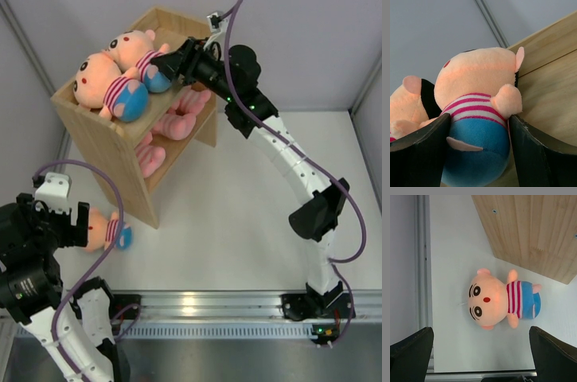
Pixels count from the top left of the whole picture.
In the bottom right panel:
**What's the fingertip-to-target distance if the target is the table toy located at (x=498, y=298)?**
Roughly 248 mm.

